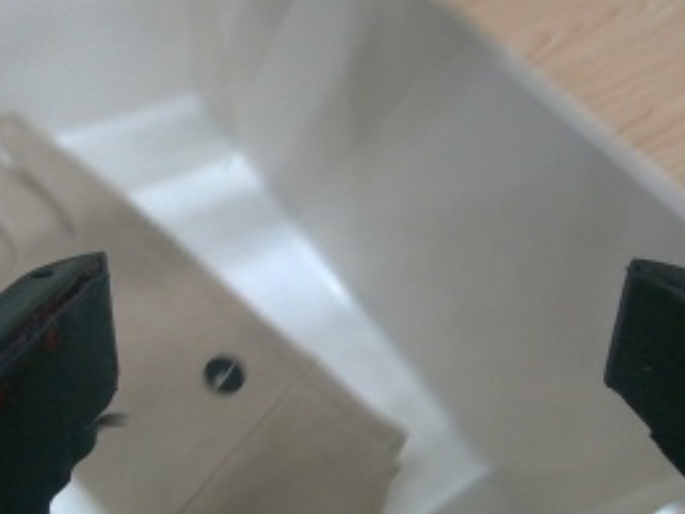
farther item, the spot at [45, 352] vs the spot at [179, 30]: spot at [179, 30]
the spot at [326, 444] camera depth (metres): 0.207
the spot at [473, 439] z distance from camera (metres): 0.229
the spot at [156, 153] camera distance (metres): 0.293
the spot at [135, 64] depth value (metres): 0.286
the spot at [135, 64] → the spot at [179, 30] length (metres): 0.029
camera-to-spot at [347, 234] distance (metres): 0.251
